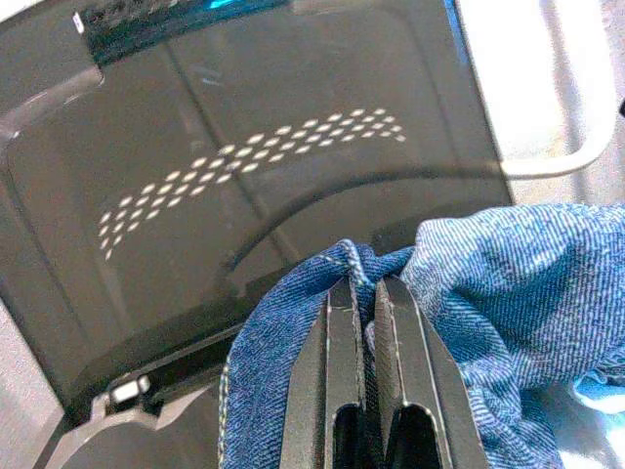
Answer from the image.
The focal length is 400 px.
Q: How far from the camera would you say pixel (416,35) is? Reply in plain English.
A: Measured from the camera, pixel (416,35) is 316 millimetres away.
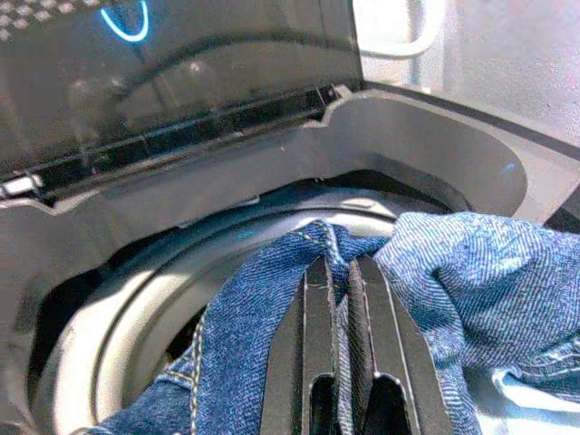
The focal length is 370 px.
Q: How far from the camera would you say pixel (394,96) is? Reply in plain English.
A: Measured from the camera, pixel (394,96) is 417 millimetres away.
